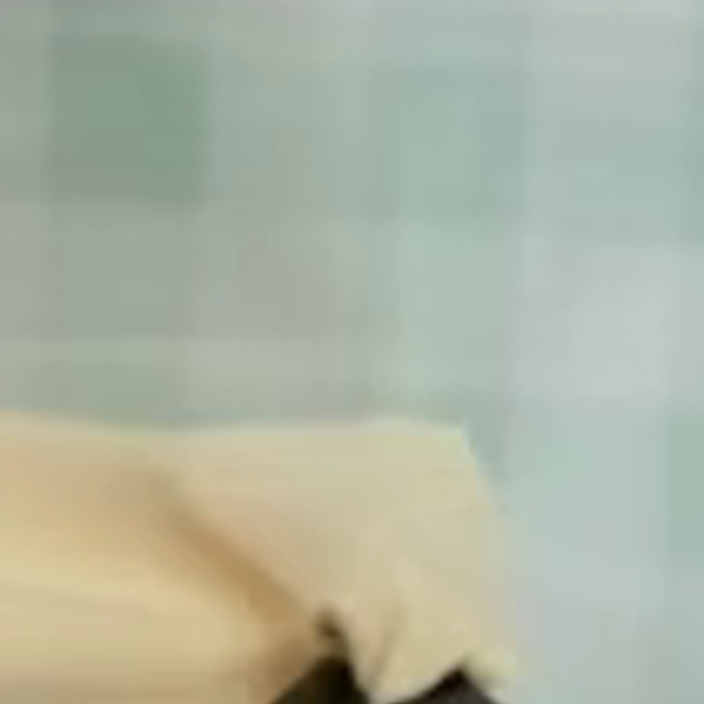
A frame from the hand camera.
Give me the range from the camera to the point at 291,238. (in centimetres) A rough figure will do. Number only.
39
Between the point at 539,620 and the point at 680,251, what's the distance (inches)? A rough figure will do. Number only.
4
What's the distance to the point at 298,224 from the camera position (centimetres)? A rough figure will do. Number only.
39
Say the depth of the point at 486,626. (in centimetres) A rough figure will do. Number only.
40
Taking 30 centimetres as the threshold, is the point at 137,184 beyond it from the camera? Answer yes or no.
yes
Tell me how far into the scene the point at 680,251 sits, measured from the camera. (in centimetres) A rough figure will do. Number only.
40
